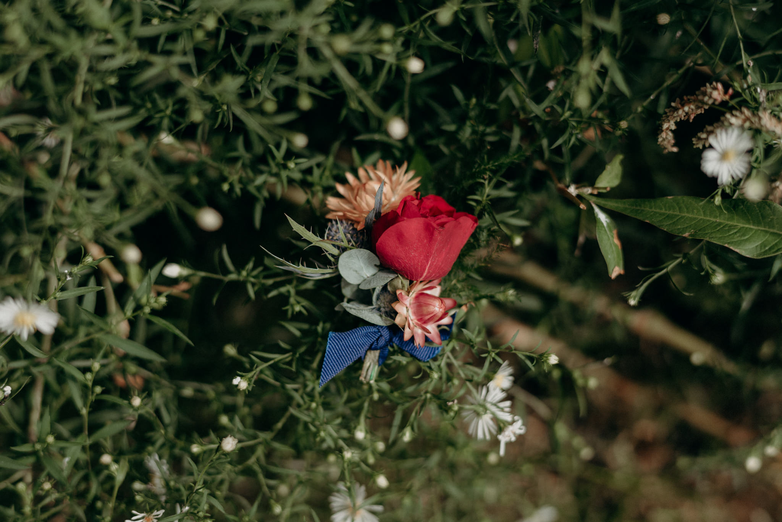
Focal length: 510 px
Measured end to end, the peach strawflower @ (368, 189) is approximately 4.5 centimetres.
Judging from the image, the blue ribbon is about 5.5 centimetres long.
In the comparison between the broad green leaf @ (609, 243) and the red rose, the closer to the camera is the red rose.
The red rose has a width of 4.1 centimetres.
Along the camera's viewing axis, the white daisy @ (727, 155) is 23.5 centimetres out.
